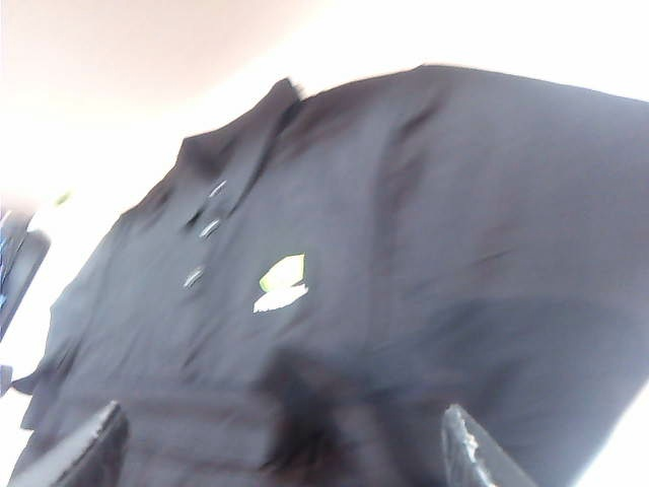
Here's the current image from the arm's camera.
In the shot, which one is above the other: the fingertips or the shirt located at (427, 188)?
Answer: the shirt located at (427, 188)
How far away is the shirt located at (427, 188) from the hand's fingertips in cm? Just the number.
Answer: 19.2
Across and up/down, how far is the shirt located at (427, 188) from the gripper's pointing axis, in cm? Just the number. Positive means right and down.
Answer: 6.1, 3.0
